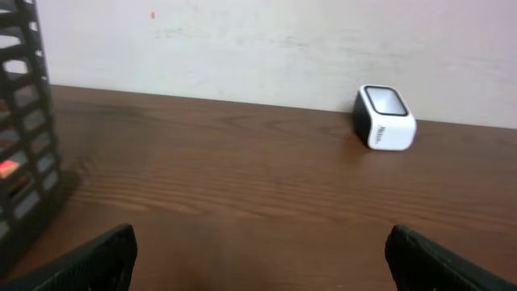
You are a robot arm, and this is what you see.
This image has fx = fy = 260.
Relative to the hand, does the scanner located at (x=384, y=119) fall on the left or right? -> Right.
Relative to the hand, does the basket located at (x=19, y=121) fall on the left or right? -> Left.
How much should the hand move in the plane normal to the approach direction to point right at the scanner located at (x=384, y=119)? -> 22.1 centimetres right, then 9.0 centimetres down.
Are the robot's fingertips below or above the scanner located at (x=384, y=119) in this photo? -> Below.
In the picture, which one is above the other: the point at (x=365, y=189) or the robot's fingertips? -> The point at (x=365, y=189).
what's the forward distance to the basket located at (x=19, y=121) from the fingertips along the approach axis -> 12.4 centimetres.
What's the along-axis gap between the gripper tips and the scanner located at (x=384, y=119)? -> 36.7 centimetres.
